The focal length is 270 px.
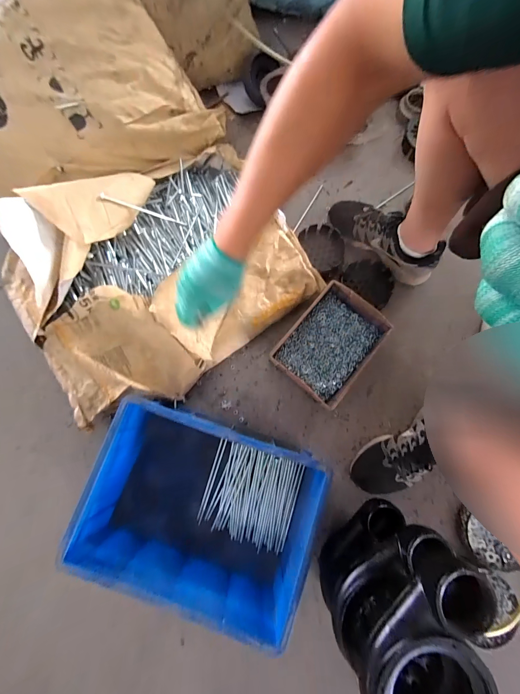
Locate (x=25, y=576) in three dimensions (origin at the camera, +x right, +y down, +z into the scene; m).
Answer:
(-0.589, 0.576, 0.688)

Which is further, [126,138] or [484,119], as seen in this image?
[126,138]

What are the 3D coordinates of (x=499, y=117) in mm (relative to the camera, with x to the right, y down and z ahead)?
(256, -245, 294)

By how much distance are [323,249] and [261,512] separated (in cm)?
63.0

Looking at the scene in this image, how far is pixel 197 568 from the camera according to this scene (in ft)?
1.766

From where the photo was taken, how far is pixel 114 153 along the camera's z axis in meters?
0.594

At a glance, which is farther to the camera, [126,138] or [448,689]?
[126,138]

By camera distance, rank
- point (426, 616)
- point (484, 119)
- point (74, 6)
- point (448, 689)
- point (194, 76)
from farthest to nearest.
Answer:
point (194, 76), point (74, 6), point (448, 689), point (426, 616), point (484, 119)

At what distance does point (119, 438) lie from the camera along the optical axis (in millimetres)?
498

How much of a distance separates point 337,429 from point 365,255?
0.426 m

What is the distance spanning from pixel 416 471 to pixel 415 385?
207mm

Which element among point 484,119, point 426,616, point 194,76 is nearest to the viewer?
point 484,119

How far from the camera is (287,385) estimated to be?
64.8cm

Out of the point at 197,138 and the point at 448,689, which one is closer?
the point at 448,689

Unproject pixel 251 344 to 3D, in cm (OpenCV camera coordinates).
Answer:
(-2.0, -0.7, 66.5)

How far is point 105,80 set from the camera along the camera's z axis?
1.801 feet

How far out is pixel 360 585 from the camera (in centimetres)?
41.3

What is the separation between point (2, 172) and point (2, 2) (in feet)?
0.891

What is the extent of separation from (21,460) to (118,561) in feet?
1.136

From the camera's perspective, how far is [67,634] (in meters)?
0.617

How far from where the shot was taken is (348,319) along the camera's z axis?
647 millimetres

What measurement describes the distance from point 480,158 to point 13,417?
3.217 ft

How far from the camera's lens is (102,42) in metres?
0.540
